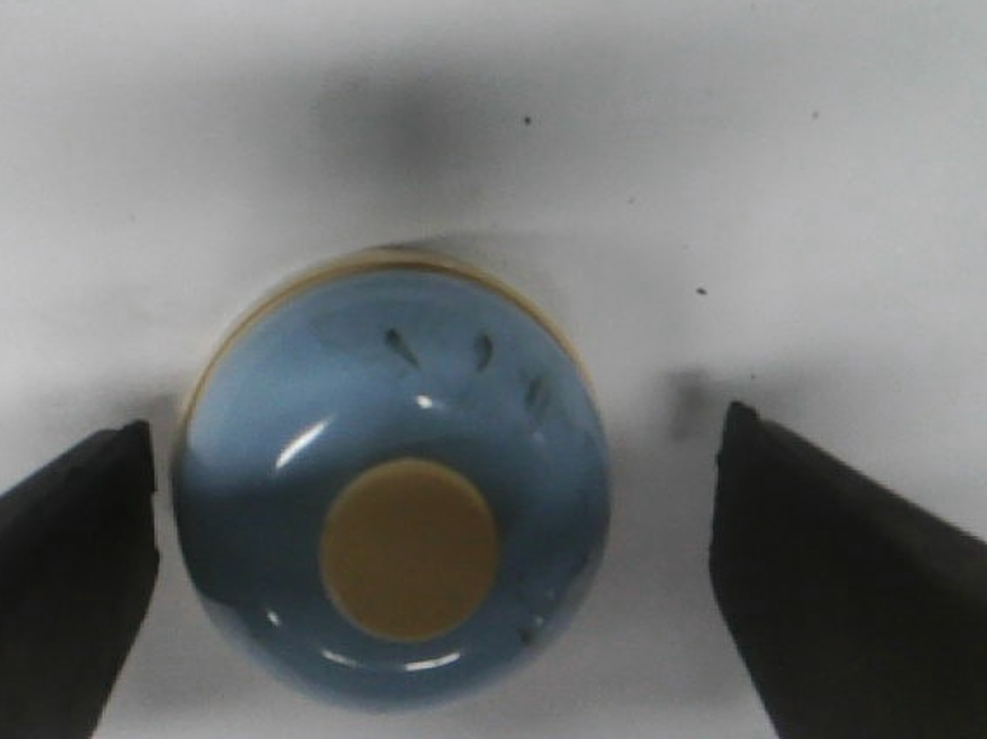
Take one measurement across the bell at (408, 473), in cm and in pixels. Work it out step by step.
Actual size ≈ 5.5 cm
Edge pixels: (183, 553), (594, 409)
Size in pixels = sqrt((594 - 183)^2 + (553 - 409)^2) = 435 px
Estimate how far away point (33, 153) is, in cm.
13.0
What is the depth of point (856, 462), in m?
0.145
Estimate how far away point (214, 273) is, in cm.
13.3
